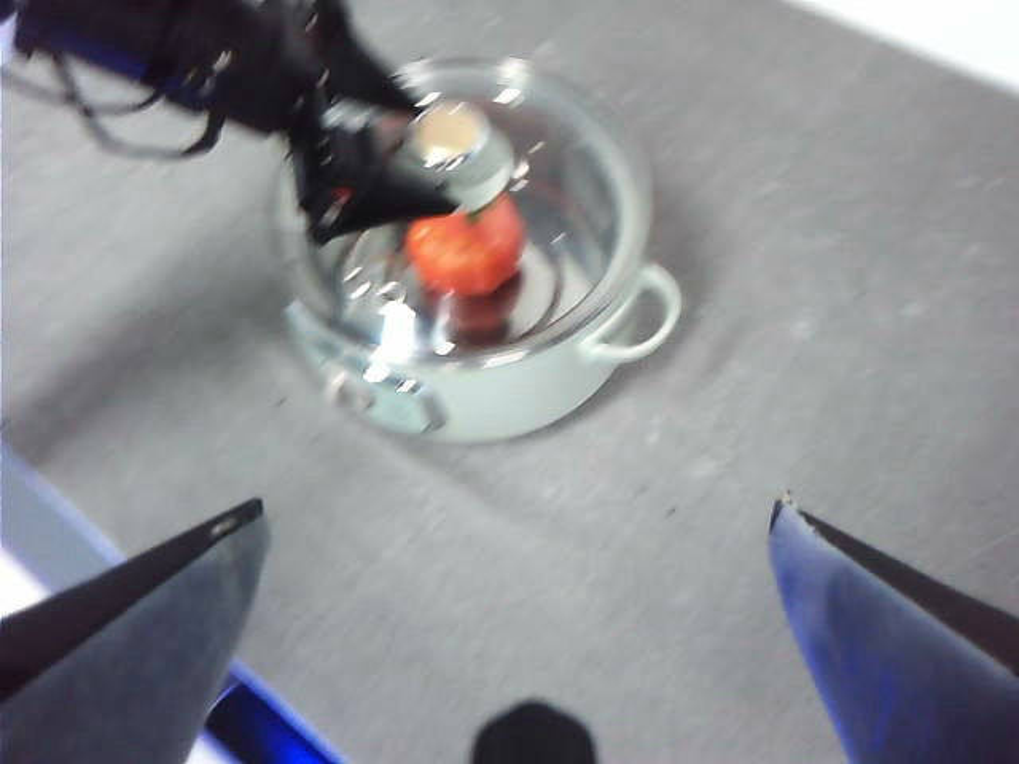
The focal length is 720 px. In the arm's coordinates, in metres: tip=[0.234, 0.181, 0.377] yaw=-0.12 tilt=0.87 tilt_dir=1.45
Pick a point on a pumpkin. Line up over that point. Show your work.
Pumpkin: pixel (465, 247)
Going straight down, the gripper lands at: (513, 696)
Offset right in the image: about -0.035 m
Offset up in the image: about 0.266 m
Image right, in the arm's axes = (cos(yaw), sin(yaw)) = (cos(-0.12), sin(-0.12)) = (0.993, -0.120)
Image up, in the arm's axes = (-sin(yaw), cos(yaw)) = (0.120, 0.993)
Move = offset right * image right + offset up * image up = -0.035 * (0.993, -0.120) + 0.266 * (0.120, 0.993) = (-0.003, 0.268) m
New position = tip + move = (0.234, 0.181) + (-0.003, 0.268) = (0.231, 0.449) m
Length of the move = sqrt((-0.003)^2 + 0.268^2) = 0.268 m
Already lined up (within 0.02 m)? 0.268 >= 0.02, so no
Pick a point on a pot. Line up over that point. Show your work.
Pot: pixel (492, 400)
Going straight down, the gripper lands at: (513, 696)
Offset right in the image: about -0.015 m
Offset up in the image: about 0.160 m
Image right, in the arm's axes = (cos(yaw), sin(yaw)) = (cos(-0.12), sin(-0.12)) = (0.993, -0.120)
Image up, in the arm's axes = (-sin(yaw), cos(yaw)) = (0.120, 0.993)
Move = offset right * image right + offset up * image up = -0.015 * (0.993, -0.120) + 0.160 * (0.120, 0.993) = (0.004, 0.161) m
New position = tip + move = (0.234, 0.181) + (0.004, 0.161) = (0.238, 0.342) m
Length of the move = sqrt(0.004^2 + 0.161^2) = 0.161 m
Already lined up (within 0.02 m)? 0.161 >= 0.02, so no
